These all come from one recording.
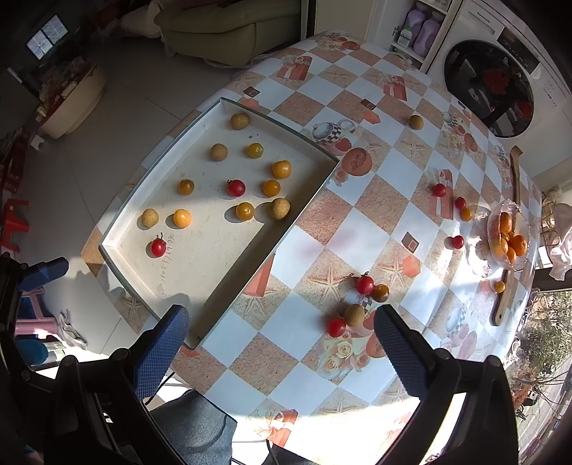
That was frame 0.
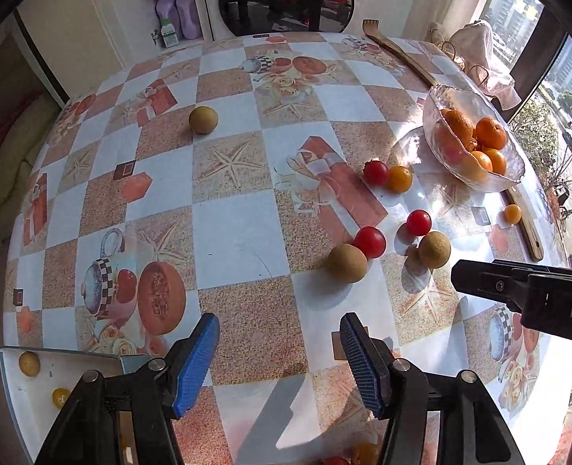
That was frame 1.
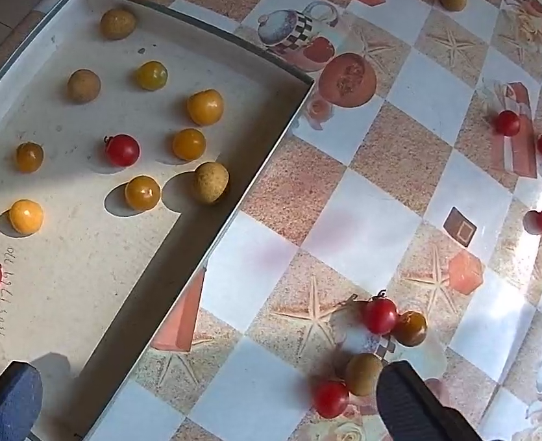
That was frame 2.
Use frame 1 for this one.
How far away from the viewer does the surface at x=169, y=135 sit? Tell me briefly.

Depth: 0.208 metres.

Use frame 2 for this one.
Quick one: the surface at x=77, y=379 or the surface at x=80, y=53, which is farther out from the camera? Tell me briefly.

I'd go with the surface at x=80, y=53.

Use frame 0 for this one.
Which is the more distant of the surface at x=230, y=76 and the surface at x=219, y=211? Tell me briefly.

The surface at x=230, y=76.

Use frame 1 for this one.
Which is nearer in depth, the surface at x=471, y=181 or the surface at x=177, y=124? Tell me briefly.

the surface at x=471, y=181

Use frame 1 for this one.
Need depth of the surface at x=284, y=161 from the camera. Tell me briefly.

The surface at x=284, y=161 sits about 0.191 metres away.

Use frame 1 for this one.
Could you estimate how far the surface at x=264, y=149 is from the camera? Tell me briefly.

0.196 metres or so.

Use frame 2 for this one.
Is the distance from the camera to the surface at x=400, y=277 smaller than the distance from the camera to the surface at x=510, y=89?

yep

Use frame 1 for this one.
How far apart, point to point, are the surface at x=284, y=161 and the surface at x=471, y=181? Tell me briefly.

Estimated: 0.171 metres.

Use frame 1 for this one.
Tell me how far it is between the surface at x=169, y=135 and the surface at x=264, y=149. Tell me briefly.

0.101 metres

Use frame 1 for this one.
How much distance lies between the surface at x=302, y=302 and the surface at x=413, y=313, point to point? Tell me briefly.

That's roughly 0.081 metres.

